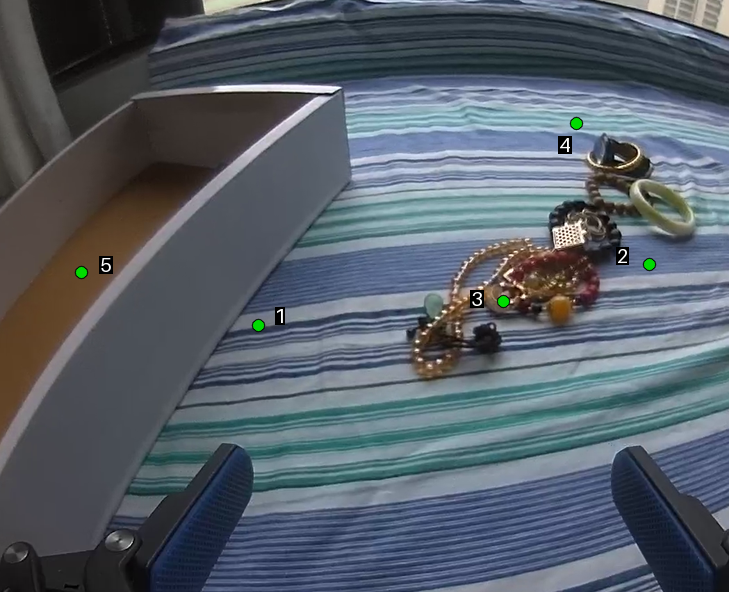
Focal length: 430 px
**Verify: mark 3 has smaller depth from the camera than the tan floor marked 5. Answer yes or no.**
Yes.

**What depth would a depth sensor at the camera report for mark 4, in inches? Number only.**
19.3

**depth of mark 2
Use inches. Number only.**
12.2

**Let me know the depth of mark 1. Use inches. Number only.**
12.2

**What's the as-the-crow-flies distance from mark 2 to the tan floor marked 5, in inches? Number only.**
21.6

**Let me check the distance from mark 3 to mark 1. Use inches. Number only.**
7.0

